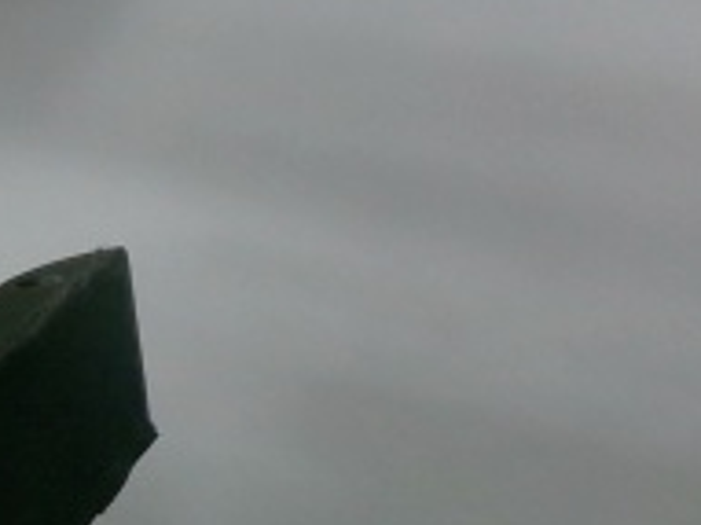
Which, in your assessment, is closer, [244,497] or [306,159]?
[244,497]

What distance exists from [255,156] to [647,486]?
0.296 ft

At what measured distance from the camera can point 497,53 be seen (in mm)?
154

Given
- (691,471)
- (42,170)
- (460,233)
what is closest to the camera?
(691,471)

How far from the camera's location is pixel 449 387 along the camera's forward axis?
0.414 feet

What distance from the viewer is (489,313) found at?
130 mm

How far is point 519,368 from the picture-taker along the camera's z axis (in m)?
0.125

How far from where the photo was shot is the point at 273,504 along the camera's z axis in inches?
4.89

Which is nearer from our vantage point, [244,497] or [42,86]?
[244,497]

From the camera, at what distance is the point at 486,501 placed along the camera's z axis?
0.117 meters

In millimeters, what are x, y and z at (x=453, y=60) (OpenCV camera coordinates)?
(21, -40, 155)

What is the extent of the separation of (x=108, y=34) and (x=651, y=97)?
11.3cm

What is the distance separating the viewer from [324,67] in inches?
6.30

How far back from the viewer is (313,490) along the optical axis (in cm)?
12.4

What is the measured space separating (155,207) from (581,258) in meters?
0.078

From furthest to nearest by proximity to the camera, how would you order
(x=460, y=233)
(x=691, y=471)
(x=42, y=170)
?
(x=42, y=170)
(x=460, y=233)
(x=691, y=471)

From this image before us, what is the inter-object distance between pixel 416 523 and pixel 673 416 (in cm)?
4.2

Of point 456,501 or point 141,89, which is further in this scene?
point 141,89

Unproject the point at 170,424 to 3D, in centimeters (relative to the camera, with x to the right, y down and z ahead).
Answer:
(-2.8, 2.5, 13.3)

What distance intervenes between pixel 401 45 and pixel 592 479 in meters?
0.091

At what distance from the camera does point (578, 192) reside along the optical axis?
0.137 metres

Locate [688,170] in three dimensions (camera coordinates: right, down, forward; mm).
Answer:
(60, -16, 134)
